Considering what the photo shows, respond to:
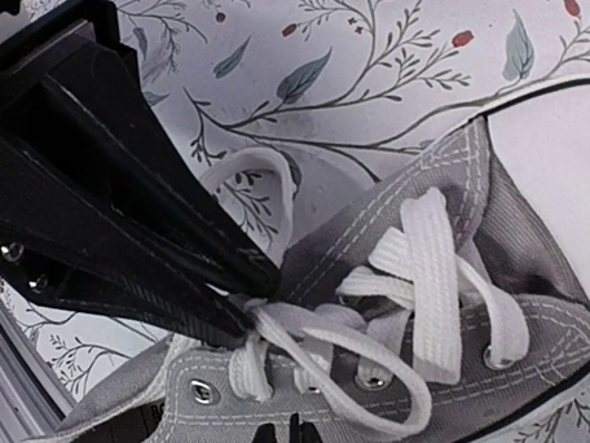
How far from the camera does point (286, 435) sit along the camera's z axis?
11.5 cm

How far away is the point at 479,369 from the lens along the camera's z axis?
0.325ft

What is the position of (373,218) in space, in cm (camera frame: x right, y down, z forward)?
(2.1, -0.1, 12.0)

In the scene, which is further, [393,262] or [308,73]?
[308,73]

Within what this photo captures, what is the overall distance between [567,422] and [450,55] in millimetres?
142

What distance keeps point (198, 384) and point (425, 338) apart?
0.063m

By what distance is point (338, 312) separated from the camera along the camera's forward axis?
0.350ft

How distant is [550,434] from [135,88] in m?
0.166

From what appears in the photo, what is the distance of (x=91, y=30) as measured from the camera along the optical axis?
120mm

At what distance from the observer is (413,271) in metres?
0.094

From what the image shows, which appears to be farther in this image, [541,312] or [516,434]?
[516,434]

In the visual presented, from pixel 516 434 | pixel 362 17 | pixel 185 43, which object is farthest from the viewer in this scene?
pixel 185 43

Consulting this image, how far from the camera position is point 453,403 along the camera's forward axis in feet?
0.338

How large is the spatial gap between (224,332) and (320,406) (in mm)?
36

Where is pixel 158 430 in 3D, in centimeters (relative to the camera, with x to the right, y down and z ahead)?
(-4.3, 6.7, 12.5)

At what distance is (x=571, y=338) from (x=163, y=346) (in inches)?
4.94

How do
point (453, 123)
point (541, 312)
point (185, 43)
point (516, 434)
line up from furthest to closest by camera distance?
point (185, 43)
point (453, 123)
point (516, 434)
point (541, 312)

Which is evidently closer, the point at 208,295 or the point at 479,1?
the point at 208,295

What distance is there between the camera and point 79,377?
0.745 feet

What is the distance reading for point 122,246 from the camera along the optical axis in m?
0.090

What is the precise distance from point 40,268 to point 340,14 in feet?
0.530

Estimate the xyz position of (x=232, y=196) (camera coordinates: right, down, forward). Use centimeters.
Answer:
(-2.8, -1.1, 19.6)

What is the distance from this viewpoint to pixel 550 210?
0.313 ft
